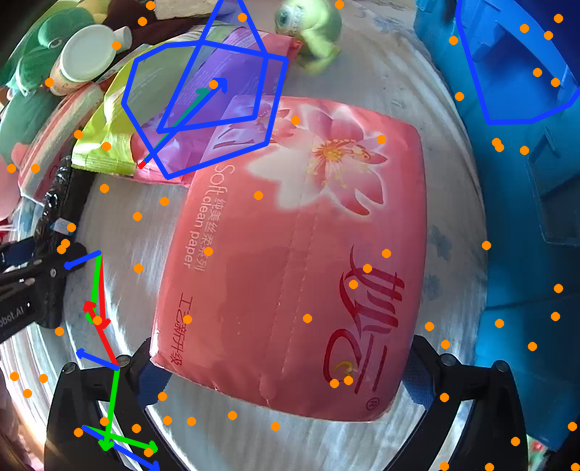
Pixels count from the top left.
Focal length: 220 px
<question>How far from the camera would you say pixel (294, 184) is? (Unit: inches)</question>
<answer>2.9</answer>
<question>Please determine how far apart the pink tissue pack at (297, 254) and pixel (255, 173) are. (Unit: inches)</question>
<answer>1.3</answer>
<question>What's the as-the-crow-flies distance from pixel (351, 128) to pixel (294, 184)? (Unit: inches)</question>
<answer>1.5</answer>
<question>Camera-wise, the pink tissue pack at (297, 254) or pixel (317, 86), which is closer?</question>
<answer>pink tissue pack at (297, 254)</answer>
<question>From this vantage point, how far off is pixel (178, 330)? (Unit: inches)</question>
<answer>2.5</answer>
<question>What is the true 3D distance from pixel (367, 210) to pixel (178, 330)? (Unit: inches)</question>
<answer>2.9</answer>
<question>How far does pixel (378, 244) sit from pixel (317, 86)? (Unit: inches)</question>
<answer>8.1</answer>
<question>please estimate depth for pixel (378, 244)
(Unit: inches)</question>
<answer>2.6</answer>
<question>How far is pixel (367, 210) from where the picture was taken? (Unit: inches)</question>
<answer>2.8</answer>
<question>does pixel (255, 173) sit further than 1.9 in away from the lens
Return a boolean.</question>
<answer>True</answer>
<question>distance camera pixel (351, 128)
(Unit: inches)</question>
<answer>3.2</answer>
